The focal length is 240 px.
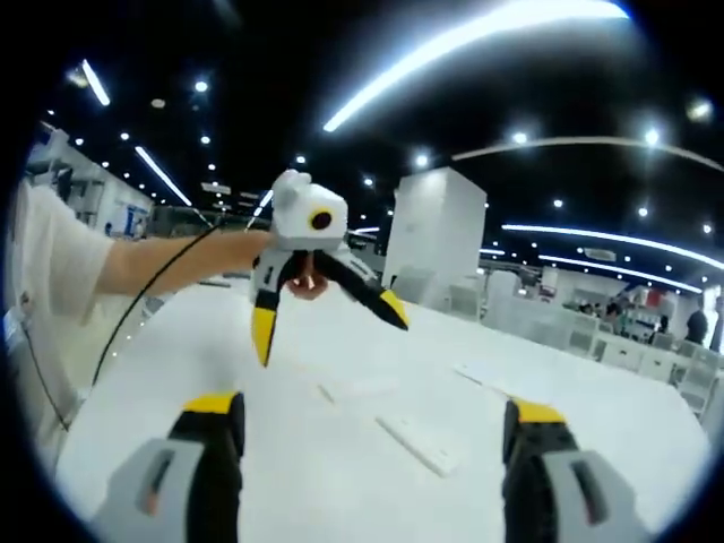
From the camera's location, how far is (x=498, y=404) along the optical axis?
0.30 metres

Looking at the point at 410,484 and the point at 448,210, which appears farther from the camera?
the point at 448,210

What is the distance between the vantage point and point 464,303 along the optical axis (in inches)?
100.16

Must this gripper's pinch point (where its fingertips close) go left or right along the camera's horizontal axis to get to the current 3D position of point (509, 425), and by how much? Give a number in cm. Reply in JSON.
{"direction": "right", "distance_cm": 5.1}

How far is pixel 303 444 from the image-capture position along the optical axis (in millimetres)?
179

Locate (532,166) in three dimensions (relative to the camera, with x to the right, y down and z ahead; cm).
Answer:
(221.6, -164.2, 239.6)

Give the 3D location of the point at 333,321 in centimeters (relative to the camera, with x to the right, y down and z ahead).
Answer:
(-10.2, 9.8, 66.0)

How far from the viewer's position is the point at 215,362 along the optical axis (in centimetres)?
27.2

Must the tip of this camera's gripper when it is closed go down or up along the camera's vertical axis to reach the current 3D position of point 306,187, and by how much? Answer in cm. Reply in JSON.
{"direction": "up", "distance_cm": 16.5}

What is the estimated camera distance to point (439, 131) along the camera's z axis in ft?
7.63

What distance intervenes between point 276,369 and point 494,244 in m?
5.62

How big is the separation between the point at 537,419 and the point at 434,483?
5.38 inches

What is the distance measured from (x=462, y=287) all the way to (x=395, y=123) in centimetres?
209.9

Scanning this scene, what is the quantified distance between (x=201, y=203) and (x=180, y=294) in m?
5.38

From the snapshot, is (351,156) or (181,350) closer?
(181,350)

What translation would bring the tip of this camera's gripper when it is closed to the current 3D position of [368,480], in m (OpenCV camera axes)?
(-0.013, 0.102, 0.020)

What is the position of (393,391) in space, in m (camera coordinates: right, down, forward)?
(0.034, 0.151, 0.319)

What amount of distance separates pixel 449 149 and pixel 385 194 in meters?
1.93

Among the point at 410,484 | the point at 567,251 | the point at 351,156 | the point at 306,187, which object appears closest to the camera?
the point at 410,484

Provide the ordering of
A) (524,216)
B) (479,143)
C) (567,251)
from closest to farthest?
1. (479,143)
2. (524,216)
3. (567,251)

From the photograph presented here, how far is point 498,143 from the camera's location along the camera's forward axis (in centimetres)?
219.0

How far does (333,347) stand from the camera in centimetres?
45.6

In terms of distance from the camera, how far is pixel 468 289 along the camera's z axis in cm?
250.5

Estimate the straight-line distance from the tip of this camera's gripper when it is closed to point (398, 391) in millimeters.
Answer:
217

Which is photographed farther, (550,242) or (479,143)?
(550,242)

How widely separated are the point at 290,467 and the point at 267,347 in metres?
0.10

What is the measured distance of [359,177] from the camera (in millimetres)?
3899
